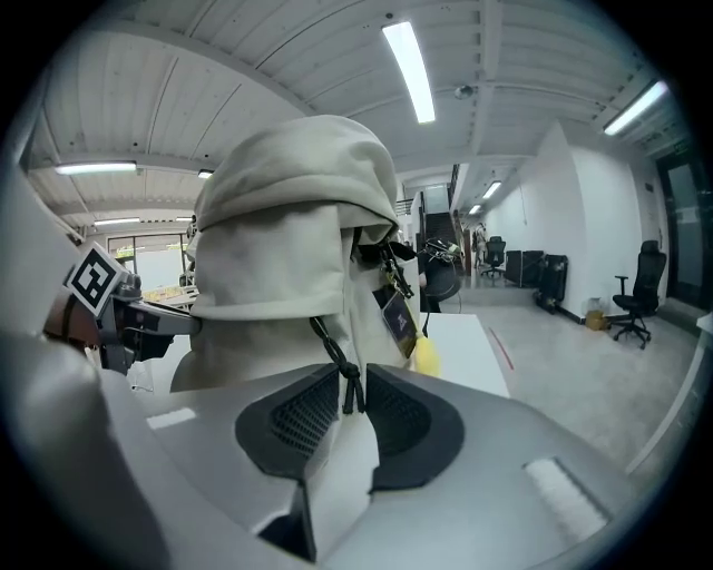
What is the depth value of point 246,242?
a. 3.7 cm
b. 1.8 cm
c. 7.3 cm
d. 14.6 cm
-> d
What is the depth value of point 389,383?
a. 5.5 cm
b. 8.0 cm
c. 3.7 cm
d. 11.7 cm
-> b
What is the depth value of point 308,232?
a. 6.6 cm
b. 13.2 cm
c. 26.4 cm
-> b
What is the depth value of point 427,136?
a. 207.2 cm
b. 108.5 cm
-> a
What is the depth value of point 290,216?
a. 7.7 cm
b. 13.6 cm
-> b
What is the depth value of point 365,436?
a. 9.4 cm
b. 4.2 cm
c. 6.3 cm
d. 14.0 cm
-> d
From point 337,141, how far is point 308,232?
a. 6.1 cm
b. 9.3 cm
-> b
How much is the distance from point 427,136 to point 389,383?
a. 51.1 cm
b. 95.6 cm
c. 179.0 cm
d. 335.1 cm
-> d
